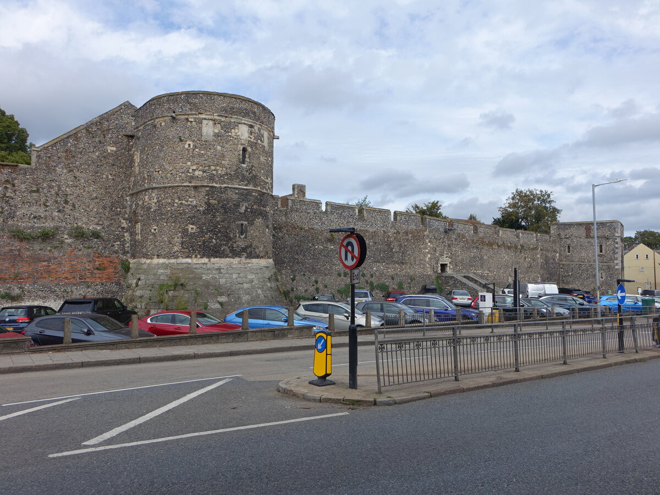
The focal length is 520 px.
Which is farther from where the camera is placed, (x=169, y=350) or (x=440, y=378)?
(x=169, y=350)

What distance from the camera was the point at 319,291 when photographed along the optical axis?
33.6 metres

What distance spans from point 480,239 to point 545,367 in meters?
36.1

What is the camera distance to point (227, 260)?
954 inches

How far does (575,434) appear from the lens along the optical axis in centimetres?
648

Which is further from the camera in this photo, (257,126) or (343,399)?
(257,126)

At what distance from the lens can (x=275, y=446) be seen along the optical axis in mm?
5883

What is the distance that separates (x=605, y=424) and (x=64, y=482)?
651 centimetres

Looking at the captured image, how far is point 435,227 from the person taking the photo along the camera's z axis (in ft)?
139

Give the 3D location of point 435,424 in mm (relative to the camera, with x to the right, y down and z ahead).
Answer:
(1398, 2342, 6848)

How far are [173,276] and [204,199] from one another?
150 inches

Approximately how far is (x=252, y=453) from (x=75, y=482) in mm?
1726

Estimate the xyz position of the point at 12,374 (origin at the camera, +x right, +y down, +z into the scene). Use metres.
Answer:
(-7.12, 2.84, 11.62)

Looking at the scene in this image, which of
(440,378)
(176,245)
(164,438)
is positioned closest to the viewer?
(164,438)

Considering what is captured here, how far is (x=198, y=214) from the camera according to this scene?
943 inches

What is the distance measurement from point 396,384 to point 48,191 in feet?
74.0

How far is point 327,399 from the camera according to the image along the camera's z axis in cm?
825

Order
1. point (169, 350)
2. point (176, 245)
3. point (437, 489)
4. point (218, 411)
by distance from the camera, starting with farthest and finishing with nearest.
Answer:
1. point (176, 245)
2. point (169, 350)
3. point (218, 411)
4. point (437, 489)

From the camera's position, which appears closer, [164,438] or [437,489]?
[437,489]

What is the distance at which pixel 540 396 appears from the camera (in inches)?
345

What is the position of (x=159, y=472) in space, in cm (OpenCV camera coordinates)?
(-166, 219, 505)

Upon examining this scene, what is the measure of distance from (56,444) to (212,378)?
4682 millimetres

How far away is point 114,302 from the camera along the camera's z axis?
2094cm
